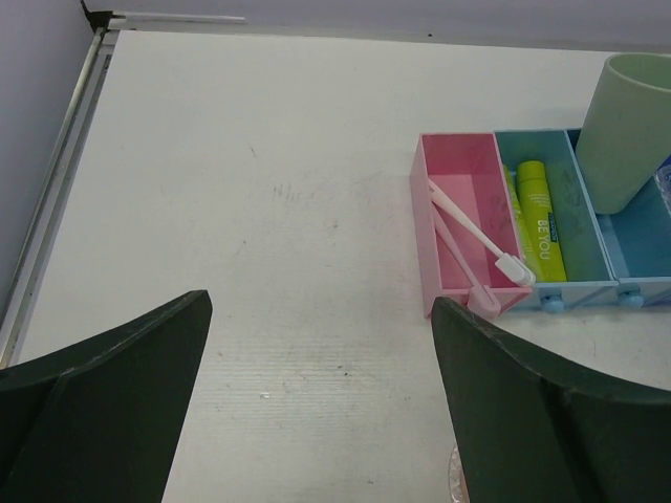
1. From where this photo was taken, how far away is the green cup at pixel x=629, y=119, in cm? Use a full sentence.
Judging by eye, the green cup at pixel x=629, y=119 is 33.1 cm from the camera.
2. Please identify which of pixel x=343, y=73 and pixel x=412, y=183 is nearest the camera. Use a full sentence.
Depth-wise, of pixel x=343, y=73 and pixel x=412, y=183, the nearer is pixel x=412, y=183.
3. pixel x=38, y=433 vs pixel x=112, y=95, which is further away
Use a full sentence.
Seen from the camera, of pixel x=38, y=433 and pixel x=112, y=95 the further one is pixel x=112, y=95.
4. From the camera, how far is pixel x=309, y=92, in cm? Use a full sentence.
Pixel x=309, y=92 appears at a camera distance of 50.9 cm.
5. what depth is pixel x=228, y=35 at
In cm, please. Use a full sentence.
Pixel x=228, y=35 lies at roughly 54.6 cm from the camera.
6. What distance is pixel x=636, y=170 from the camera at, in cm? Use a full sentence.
The camera is separated from pixel x=636, y=170 by 36.0 cm.
